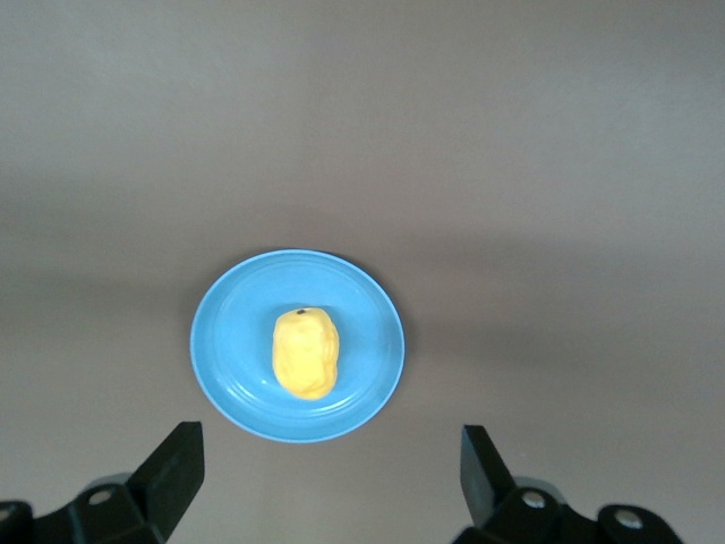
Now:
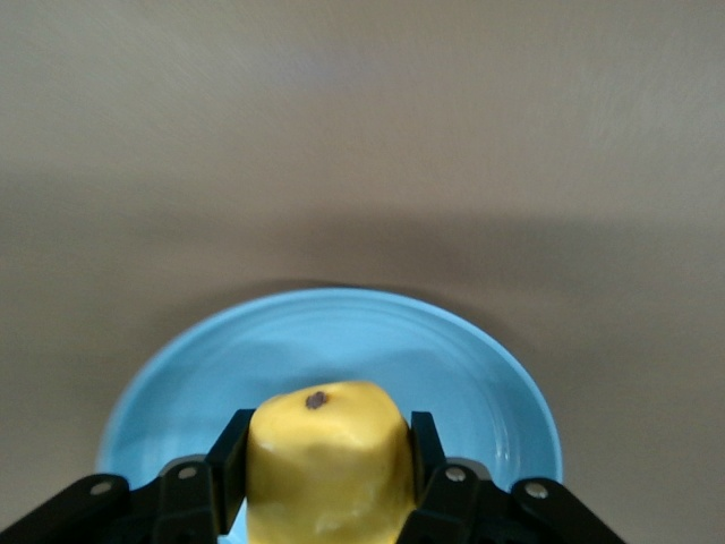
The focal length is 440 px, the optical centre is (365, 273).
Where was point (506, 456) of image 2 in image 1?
[384, 339]
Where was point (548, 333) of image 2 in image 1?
[405, 278]
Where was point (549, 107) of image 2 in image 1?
[400, 170]
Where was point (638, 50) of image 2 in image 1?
[440, 146]
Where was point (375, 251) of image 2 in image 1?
[319, 235]
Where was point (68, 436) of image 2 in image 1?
[167, 322]
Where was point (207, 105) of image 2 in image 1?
[243, 166]
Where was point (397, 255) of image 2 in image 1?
[329, 237]
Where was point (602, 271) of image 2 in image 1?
[430, 248]
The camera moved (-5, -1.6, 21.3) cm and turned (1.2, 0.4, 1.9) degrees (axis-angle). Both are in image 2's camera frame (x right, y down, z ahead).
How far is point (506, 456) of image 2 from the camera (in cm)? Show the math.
Match in image 1: (384, 339)
Lens distortion: small
Corrected for the turn = (384, 339) rotated by (-1.2, -0.4, -1.9) degrees = (383, 348)
Shift in x = 383 − 506 = -123 px
Pixels from centre = 383 − 365 = 18 px
Depth = (focal length × move right − pixels from centre × move ahead) ÷ shift = (440 × (-5) − 18 × 21.3) ÷ (-123) = (-2200 − 383.4) ÷ (-123) = -2583.4 ÷ (-123) = 21.0 cm
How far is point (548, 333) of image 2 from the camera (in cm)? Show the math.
Match in image 1: (405, 278)
Lens distortion: small
Corrected for the turn = (405, 278) rotated by (-1.2, -0.4, -1.9) degrees = (402, 286)
Shift in x = 402 − 548 = -146 px
Pixels from centre = 402 − 365 = 37 px
Depth = (focal length × move right − pixels from centre × move ahead) ÷ shift = (440 × (-5) − 37 × 21.3) ÷ (-146) = (-2200 − 788.1) ÷ (-146) = -2988.1 ÷ (-146) = 20.5 cm
